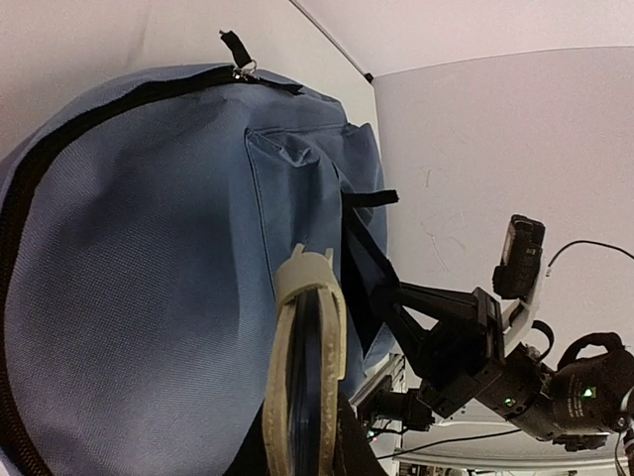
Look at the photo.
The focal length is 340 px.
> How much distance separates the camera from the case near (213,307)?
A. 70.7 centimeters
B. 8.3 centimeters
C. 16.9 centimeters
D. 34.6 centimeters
C
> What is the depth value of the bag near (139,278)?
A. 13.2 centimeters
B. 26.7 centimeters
A
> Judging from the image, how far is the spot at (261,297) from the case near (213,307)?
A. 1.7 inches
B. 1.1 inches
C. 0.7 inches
A
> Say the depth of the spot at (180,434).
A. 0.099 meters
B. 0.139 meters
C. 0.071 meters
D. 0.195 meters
B
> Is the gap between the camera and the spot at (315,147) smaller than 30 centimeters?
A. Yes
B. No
A
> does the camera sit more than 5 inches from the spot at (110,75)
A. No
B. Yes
B
